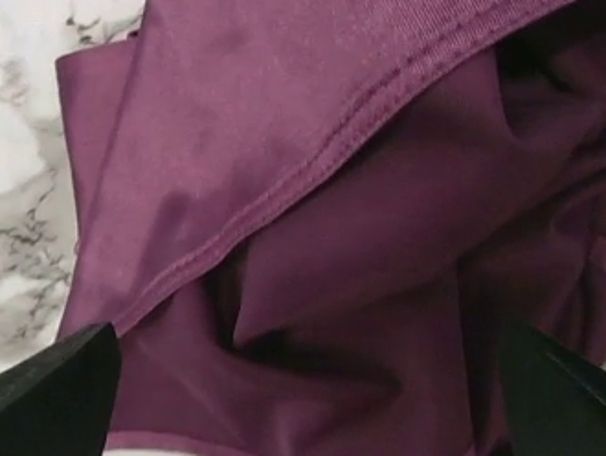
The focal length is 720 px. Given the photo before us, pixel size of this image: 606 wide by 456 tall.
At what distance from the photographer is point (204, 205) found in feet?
0.635

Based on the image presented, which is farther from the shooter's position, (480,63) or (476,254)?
(476,254)

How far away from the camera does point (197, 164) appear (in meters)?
0.191

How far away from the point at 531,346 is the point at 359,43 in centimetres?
6.6

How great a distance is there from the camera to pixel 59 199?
0.925ft

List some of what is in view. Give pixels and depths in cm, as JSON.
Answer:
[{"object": "crumpled napkin", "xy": [347, 41], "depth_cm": 14.3}]

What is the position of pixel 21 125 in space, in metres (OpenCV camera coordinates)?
(-0.110, -0.040, 0.288)

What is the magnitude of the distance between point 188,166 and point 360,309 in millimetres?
60

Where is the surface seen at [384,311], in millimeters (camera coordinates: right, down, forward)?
(20, 21, 178)

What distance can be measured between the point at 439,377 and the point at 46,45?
0.648ft

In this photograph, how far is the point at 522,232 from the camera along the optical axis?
17.0 centimetres

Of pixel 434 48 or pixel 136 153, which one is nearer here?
pixel 434 48

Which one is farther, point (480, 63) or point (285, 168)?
point (285, 168)

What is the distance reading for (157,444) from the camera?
26.2cm

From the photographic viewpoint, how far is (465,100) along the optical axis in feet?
0.440

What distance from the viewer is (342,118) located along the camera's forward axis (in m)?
0.147

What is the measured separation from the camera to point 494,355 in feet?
0.617
